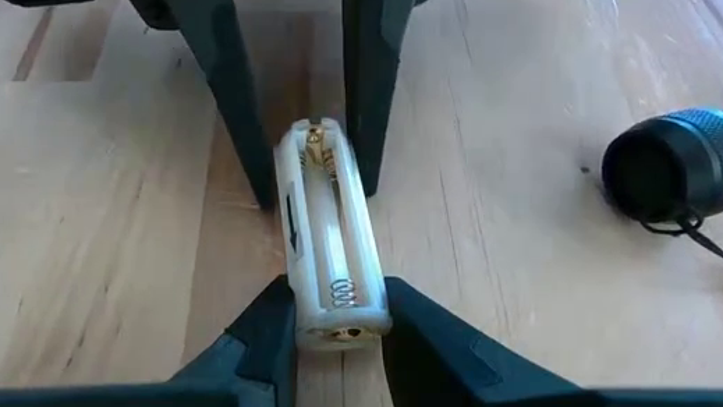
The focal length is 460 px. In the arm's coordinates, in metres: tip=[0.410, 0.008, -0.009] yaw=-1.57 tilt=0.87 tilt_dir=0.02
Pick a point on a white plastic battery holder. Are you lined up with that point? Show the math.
White plastic battery holder: pixel (328, 234)
Going straight down, the gripper lands at: (349, 299)
Gap right in the image ≈ -0.006 m
Gap up in the image ≈ 0.010 m
Image right, in the arm's axes = (cos(yaw), sin(yaw)) = (cos(-1.57), sin(-1.57)) = (0.001, -1.000)
Image up, in the arm's axes = (-sin(yaw), cos(yaw)) = (1.000, 0.001)
Move = gap right × image right + gap up × image up = -0.006 × (0.001, -1.000) + 0.010 × (1.000, 0.001) = (0.010, 0.006) m
Target = tip + move = (0.410, 0.008) + (0.010, 0.006) = (0.420, 0.014) m
Distance to move = √(0.010² + 0.006²) = 0.012 m
Lined up (within 0.02 m)? 0.012 < 0.02, so yes
